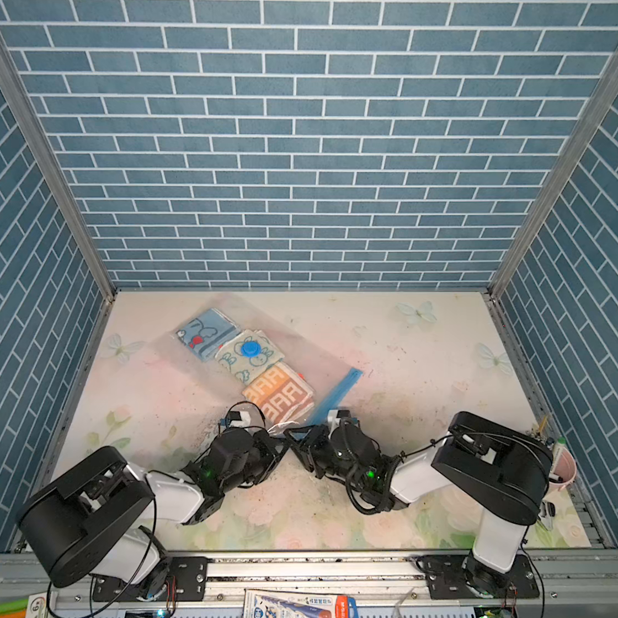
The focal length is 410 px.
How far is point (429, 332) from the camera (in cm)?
115.3
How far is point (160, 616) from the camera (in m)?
0.729
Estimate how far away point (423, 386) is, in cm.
103.2
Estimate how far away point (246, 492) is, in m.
0.857
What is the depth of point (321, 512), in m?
0.835
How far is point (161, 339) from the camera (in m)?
1.113
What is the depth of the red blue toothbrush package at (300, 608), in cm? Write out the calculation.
Edges: (242, 605), (358, 612)
True size ~ 20.7 cm
Apparent size = sqrt((358 - 242)**2 + (612 - 605)**2) = 116 px
Distance = focal length * true size / apparent size = 410 * 20.7 / 116 = 73.2 cm
